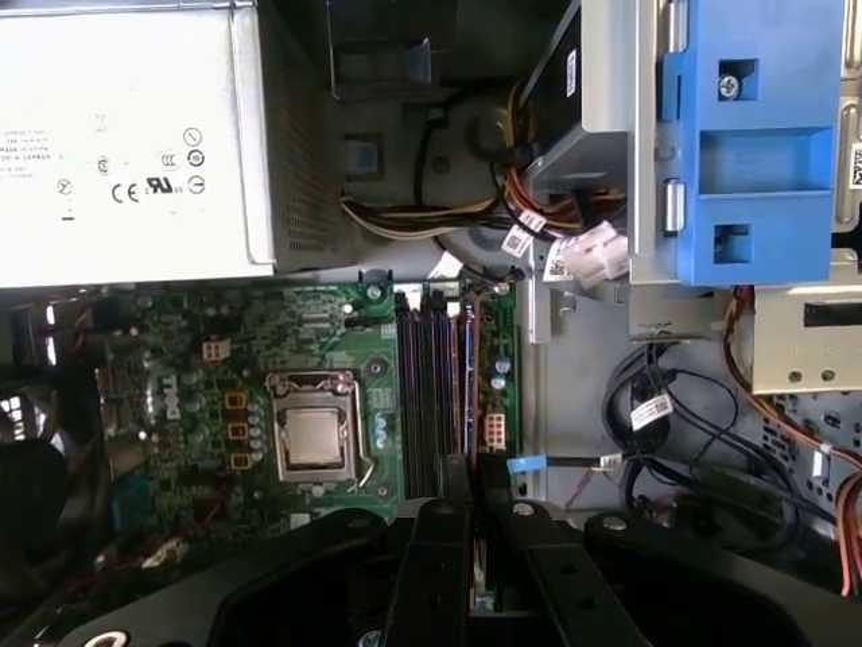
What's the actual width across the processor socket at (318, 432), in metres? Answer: My estimate is 0.051 m.
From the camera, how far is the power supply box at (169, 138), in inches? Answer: 6.1 in or so.
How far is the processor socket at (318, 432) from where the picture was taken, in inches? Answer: Maybe 12.2 in.
